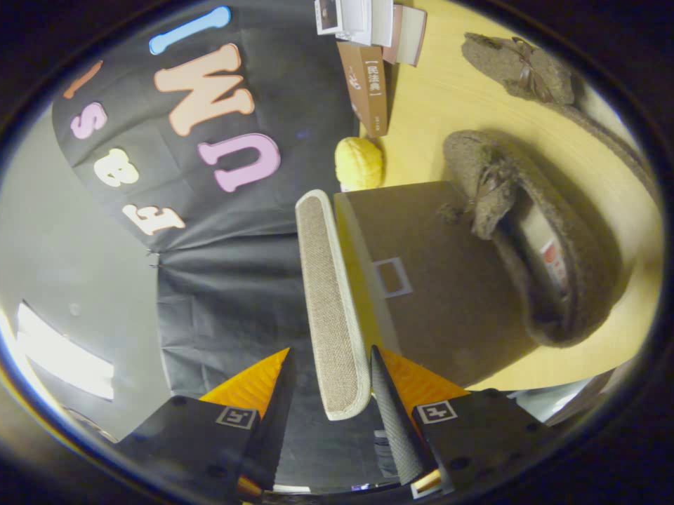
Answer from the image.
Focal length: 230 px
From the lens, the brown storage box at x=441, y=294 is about 18 centimeters away.
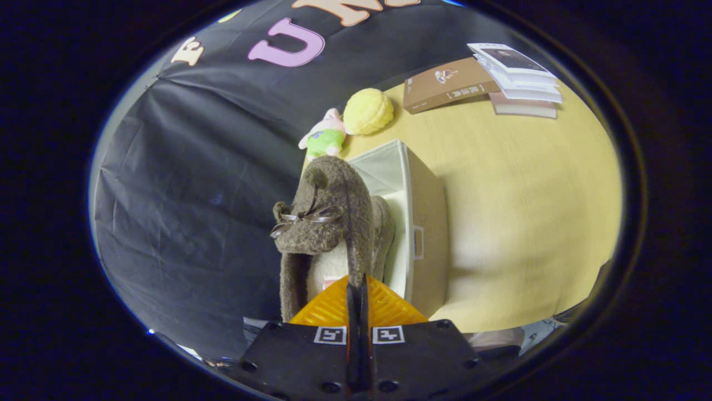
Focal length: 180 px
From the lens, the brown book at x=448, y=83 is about 31 centimeters away.
